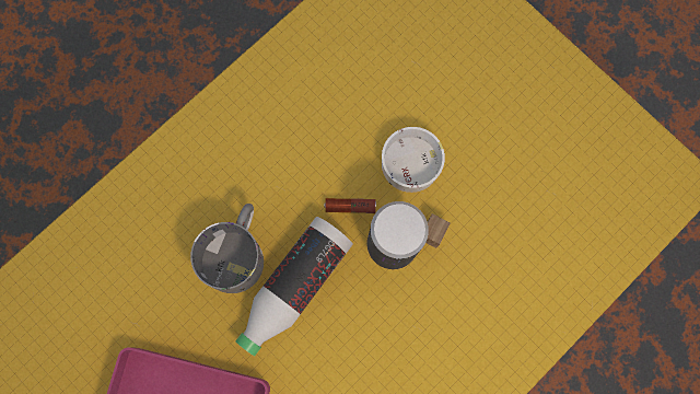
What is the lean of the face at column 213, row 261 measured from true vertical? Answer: 90°.
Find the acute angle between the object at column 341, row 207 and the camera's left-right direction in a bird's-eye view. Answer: 1°.
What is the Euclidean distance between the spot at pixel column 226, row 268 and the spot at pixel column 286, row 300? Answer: 10.3 cm.
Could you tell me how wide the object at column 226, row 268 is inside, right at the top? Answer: 7.7 cm.
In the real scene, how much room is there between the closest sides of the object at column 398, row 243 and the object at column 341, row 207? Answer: 1.2 cm.
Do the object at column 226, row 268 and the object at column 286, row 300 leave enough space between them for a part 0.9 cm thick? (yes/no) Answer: Yes.
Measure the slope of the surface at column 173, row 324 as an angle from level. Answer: 0°.
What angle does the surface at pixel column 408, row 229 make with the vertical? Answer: 90°.
